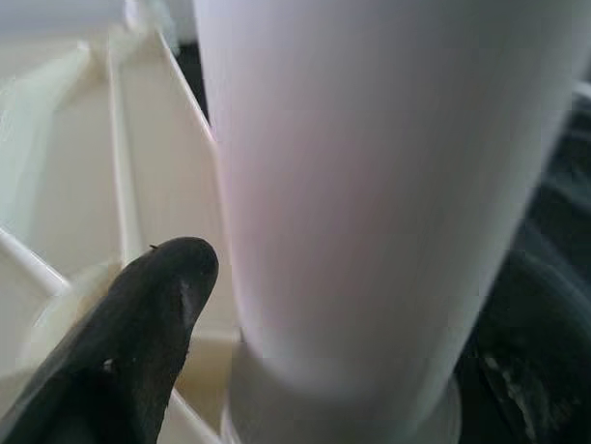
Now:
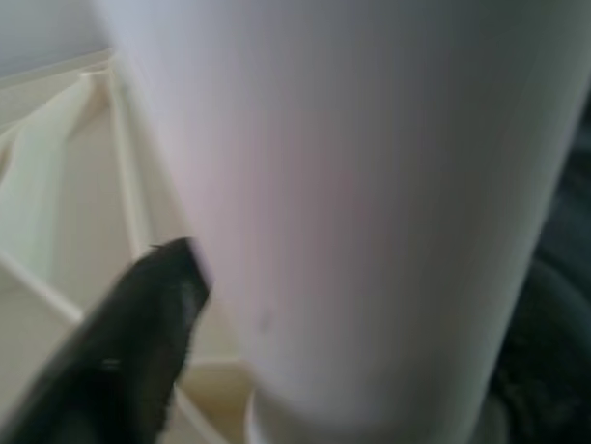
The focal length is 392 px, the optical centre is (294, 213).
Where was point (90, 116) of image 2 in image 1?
[82, 90]
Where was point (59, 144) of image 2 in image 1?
[47, 114]
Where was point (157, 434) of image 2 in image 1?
on the gripper
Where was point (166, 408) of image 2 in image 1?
on the gripper
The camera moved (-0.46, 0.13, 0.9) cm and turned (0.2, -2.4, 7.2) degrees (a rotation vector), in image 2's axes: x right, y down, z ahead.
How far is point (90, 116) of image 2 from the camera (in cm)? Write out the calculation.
Match in image 1: (82, 90)
Lens distortion: small
With the camera's turn undone = (82, 90) rotated by (-0.2, 2.4, -7.2) degrees = (90, 120)
Disparity in y = 120 - 116 = 4 px, too small to triangulate
Depth by eye ≈ 34.1 cm
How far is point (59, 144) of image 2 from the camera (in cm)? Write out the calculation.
Match in image 1: (47, 114)
Lens distortion: small
With the camera's turn undone = (47, 114) rotated by (-0.2, 2.4, -7.2) degrees = (60, 148)
Disparity in y = 148 - 144 = 4 px, too small to triangulate
Depth by eye ≈ 30.7 cm
